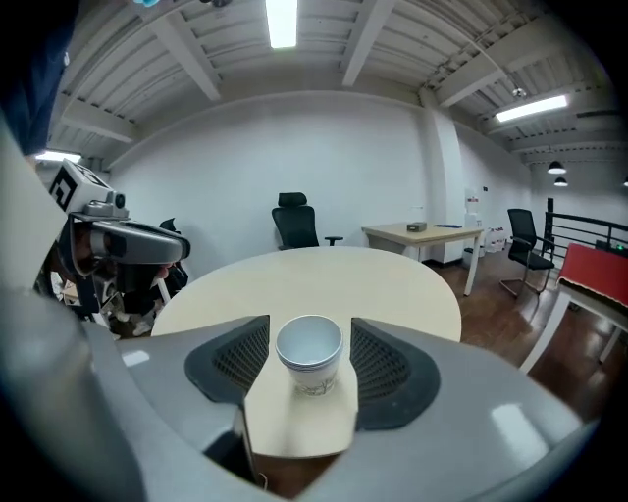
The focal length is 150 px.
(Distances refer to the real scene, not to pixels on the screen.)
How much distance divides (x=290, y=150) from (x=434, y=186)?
6.471 ft

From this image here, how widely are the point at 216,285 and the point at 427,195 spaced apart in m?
2.492

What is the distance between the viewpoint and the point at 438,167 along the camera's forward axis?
59.68 inches

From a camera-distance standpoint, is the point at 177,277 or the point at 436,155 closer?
the point at 177,277

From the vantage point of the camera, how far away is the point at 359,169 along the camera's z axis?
5.245 ft

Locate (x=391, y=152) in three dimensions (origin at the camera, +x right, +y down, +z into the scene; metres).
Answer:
(0.971, -1.197, 1.575)

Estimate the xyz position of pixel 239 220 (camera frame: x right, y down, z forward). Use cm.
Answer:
(-86.8, -31.1, 161.1)

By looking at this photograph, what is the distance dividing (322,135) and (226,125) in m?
1.174

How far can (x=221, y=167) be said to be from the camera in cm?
144.7

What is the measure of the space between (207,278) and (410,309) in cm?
73.0

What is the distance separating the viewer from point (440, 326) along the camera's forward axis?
0.686 ft

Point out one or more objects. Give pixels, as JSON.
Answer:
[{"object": "cup", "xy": [310, 354]}]

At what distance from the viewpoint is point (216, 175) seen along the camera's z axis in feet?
4.805

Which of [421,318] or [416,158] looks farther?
[416,158]

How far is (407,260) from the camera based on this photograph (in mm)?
560

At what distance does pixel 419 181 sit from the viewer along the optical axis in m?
1.691

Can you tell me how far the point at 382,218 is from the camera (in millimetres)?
1761
